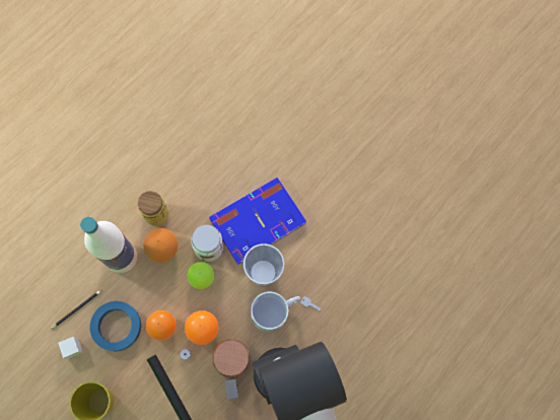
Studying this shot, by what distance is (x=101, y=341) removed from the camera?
1.36 m

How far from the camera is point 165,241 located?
1387 millimetres

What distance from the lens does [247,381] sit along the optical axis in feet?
4.51

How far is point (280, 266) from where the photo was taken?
1.38m

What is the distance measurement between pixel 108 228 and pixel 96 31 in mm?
649

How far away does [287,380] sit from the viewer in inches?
32.71

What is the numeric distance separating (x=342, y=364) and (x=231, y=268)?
343 millimetres

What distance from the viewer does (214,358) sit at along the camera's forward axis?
1.35 m

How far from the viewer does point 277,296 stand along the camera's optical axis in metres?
1.38

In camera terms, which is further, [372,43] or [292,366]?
[372,43]

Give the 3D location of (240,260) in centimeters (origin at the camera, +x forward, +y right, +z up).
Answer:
(143.5, -9.3, -11.9)

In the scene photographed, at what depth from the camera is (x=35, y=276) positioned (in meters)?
1.42

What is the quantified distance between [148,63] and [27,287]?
643 millimetres

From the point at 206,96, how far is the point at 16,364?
79.0cm

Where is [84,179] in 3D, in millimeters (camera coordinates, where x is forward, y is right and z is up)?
(1496, -483, 76)

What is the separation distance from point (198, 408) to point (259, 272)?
1.110ft

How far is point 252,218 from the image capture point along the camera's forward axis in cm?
146.5

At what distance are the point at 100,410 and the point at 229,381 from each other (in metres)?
0.29

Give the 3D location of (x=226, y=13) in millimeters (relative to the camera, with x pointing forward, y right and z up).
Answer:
(1646, -144, 529)
